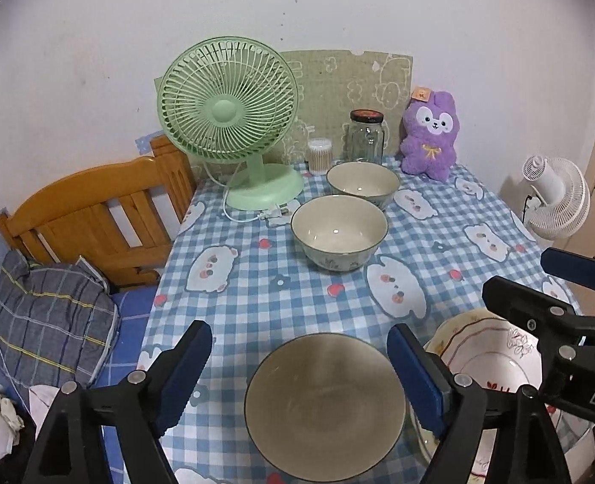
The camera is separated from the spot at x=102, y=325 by 0.595 metres.
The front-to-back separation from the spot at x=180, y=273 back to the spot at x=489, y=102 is 0.135 metres.
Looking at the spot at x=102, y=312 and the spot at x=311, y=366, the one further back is the spot at x=102, y=312.
